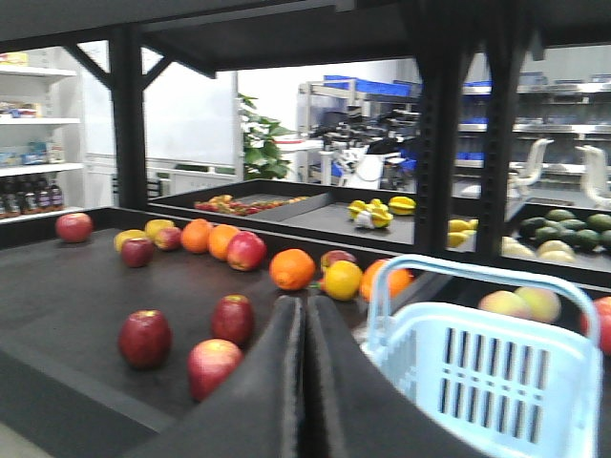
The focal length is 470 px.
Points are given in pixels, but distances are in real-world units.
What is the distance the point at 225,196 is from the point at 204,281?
3.140 ft

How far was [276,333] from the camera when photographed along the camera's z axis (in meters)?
0.096

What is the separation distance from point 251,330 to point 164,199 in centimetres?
114.1

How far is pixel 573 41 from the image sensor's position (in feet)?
3.929

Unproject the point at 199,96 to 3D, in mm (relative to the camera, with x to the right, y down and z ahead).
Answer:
(-489, -559, 2241)

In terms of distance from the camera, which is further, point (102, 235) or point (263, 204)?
point (263, 204)

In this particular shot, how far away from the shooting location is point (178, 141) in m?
2.391

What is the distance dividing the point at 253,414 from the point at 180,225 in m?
1.399

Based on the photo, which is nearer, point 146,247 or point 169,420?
point 169,420

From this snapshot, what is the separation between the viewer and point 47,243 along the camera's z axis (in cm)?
138.5

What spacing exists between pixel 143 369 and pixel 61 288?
0.446 metres

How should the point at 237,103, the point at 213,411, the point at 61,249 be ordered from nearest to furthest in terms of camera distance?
the point at 213,411
the point at 61,249
the point at 237,103

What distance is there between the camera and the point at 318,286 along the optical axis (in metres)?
1.006

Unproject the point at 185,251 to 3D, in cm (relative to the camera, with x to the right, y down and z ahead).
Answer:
(-32.9, 10.3, 133.3)

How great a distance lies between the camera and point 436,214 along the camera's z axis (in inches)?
40.92

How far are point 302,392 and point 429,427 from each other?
0.150 ft

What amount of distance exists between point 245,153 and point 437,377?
2.432m

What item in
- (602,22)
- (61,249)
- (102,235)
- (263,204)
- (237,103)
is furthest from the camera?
(237,103)

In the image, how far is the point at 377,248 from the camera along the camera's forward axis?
1.194 metres

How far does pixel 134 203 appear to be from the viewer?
1610 mm

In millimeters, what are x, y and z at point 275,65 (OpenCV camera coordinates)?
(-100, -551, 1742)

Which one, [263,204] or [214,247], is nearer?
[214,247]

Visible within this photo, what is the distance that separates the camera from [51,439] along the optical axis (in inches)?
22.45
